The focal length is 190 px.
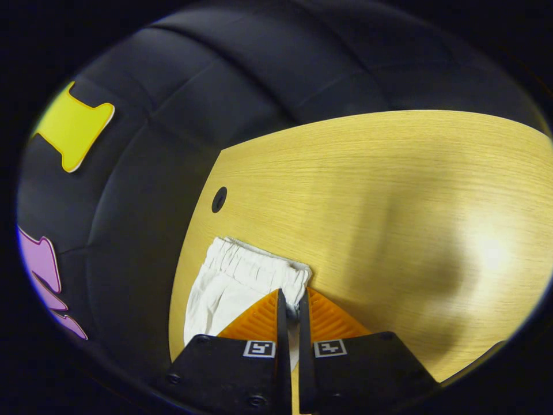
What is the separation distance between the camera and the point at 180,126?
41.2cm

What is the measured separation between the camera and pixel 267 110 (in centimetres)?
47.4

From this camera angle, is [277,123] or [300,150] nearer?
[300,150]

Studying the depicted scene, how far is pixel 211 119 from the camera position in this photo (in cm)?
46.4

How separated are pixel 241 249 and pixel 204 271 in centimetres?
7.9

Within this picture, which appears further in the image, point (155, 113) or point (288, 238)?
point (155, 113)

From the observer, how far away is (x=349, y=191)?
0.145 m

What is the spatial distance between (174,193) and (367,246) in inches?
18.65

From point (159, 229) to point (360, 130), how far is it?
1.625 feet

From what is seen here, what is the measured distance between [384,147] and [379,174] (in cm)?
3.3

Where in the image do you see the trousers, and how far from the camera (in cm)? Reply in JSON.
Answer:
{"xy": [240, 282], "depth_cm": 17.0}

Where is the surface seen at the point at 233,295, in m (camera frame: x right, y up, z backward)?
(-0.046, -0.103, -0.168)

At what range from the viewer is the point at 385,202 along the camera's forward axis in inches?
4.78

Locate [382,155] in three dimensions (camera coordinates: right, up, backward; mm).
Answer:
(91, 52, -136)

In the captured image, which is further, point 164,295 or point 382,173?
point 164,295

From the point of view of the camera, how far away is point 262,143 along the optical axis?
297mm

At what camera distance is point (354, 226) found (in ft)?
0.435

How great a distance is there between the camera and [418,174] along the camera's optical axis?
4.21 inches
